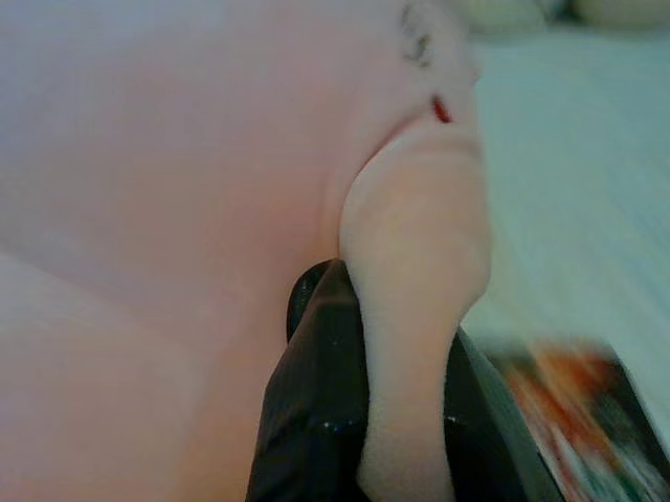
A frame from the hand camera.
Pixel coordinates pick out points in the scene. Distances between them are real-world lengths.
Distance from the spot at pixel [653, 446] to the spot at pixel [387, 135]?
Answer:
Roughly 30 centimeters.
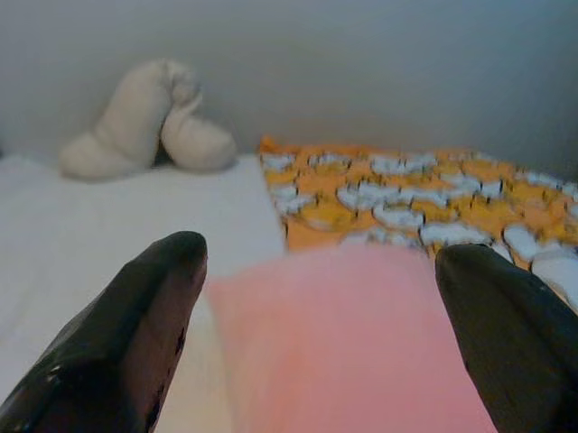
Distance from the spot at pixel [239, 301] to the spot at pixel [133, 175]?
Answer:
Roughly 77 centimeters.
